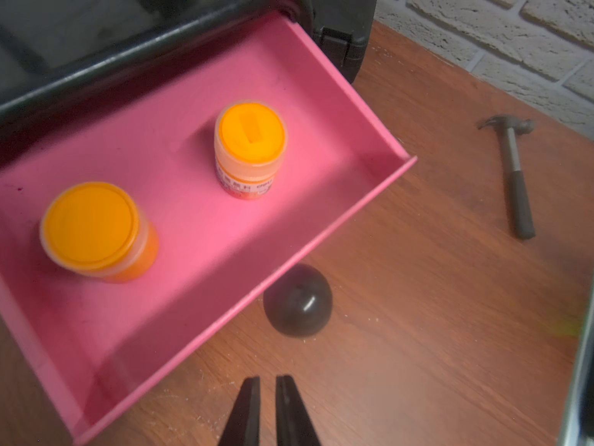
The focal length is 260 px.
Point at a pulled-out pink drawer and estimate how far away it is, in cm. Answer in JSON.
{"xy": [102, 337], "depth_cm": 12.7}
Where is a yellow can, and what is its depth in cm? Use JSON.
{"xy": [97, 233], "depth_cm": 10.0}
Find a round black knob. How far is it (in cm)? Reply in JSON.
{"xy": [294, 321], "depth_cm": 22.6}
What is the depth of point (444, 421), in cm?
22.3
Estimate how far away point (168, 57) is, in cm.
13.7
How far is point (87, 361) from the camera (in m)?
0.12
